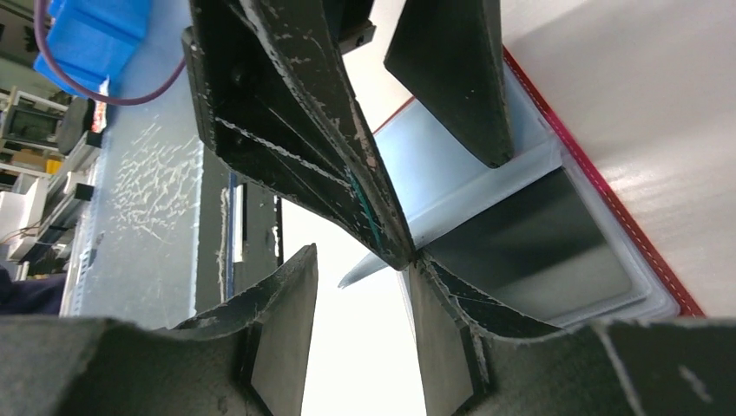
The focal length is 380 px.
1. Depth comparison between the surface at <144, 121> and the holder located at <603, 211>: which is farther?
I think the surface at <144, 121>.
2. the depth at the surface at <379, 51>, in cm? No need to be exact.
Somewhere near 25 centimeters.
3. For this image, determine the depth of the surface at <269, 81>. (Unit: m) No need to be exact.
0.12 meters or so.
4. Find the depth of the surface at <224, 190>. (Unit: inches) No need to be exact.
Somewhere near 13 inches.
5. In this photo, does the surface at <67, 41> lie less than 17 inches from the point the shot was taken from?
nope
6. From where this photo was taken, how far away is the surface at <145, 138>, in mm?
Approximately 528 millimeters.
